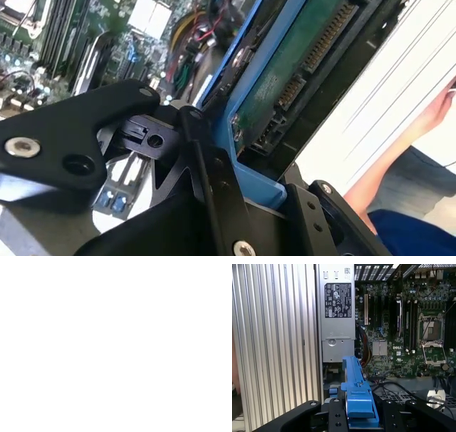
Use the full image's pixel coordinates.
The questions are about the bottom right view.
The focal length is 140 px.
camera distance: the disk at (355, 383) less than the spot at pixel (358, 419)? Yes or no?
no
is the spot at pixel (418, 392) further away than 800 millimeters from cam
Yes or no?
no
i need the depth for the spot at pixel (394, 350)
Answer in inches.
17.0 inches
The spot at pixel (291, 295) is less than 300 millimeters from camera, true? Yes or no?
no
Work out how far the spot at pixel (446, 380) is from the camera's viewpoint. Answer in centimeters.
45.0 centimeters
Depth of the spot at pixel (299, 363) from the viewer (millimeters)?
461 millimeters
